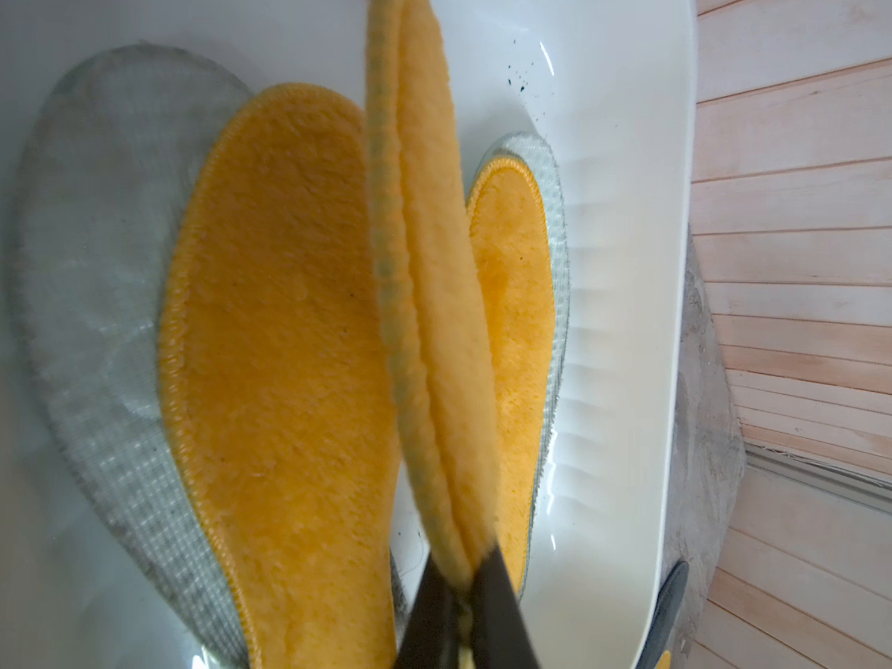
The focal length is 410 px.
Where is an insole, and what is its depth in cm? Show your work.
Location: (137, 113)
Opposite edges: (127, 549), (130, 45)
Apparent size = √((130 - 127)² + (549 - 45)²) = 504 px
Real size ≈ 11.7 cm
Distance = focal length × real size / apparent size = 410 × 11.7 / 504 = 9.5 cm
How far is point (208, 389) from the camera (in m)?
0.105
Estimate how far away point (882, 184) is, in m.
0.312
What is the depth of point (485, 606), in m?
0.069
